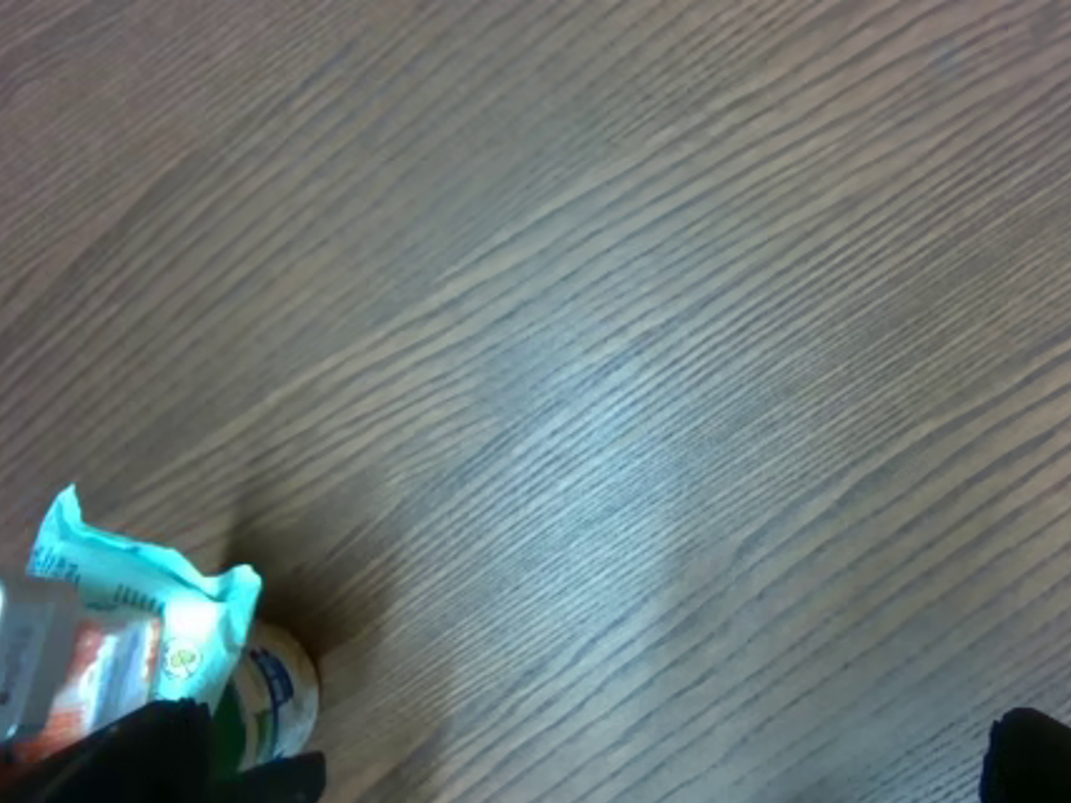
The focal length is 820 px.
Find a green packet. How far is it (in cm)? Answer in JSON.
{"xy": [131, 575], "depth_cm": 24.4}
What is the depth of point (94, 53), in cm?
38.9
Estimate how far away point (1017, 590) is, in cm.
31.6
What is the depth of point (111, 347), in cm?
37.7
